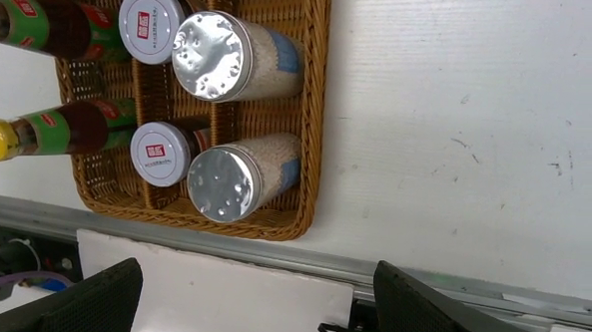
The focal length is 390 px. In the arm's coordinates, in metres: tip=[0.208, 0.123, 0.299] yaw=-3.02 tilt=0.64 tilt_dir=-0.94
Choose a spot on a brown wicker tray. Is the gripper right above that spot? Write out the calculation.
Brown wicker tray: pixel (294, 7)
Going straight down, the gripper lands at: (363, 154)
Error right in the image ~ -0.076 m
Error up in the image ~ 0.139 m
Image right, in the arm's axes = (cos(yaw), sin(yaw)) = (cos(-3.02), sin(-3.02)) = (-0.993, -0.121)
Image up, in the arm's axes = (-sin(yaw), cos(yaw)) = (0.121, -0.993)
Move = error right * image right + error up * image up = -0.076 * (-0.993, -0.121) + 0.139 * (0.121, -0.993) = (0.092, -0.129) m
Target = tip + move = (0.208, 0.123) + (0.092, -0.129) = (0.300, -0.006) m
Length of the move = sqrt(0.092**2 + (-0.129)**2) = 0.158 m
Lined up (within 0.02 m)? 0.158 >= 0.02, so no
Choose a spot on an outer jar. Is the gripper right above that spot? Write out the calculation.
Outer jar: pixel (229, 59)
Going straight down, the gripper lands at: (363, 154)
Error right in the image ~ -0.073 m
Error up in the image ~ 0.082 m
Image right, in the arm's axes = (cos(yaw), sin(yaw)) = (cos(-3.02), sin(-3.02)) = (-0.993, -0.121)
Image up, in the arm's axes = (-sin(yaw), cos(yaw)) = (0.121, -0.993)
Move = error right * image right + error up * image up = -0.073 * (-0.993, -0.121) + 0.082 * (0.121, -0.993) = (0.082, -0.073) m
Target = tip + move = (0.208, 0.123) + (0.082, -0.073) = (0.290, 0.050) m
Length of the move = sqrt(0.082**2 + (-0.073)**2) = 0.110 m
Lined up (within 0.02 m)? 0.110 >= 0.02, so no
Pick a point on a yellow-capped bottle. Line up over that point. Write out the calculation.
Yellow-capped bottle: pixel (65, 29)
Going straight down, the gripper lands at: (363, 154)
Error right in the image ~ -0.249 m
Error up in the image ~ 0.113 m
Image right, in the arm's axes = (cos(yaw), sin(yaw)) = (cos(-3.02), sin(-3.02)) = (-0.993, -0.121)
Image up, in the arm's axes = (-sin(yaw), cos(yaw)) = (0.121, -0.993)
Move = error right * image right + error up * image up = -0.249 * (-0.993, -0.121) + 0.113 * (0.121, -0.993) = (0.261, -0.082) m
Target = tip + move = (0.208, 0.123) + (0.261, -0.082) = (0.469, 0.041) m
Length of the move = sqrt(0.261**2 + (-0.082)**2) = 0.274 m
Lined up before the move (within 0.02 m)? 0.274 >= 0.02, so no
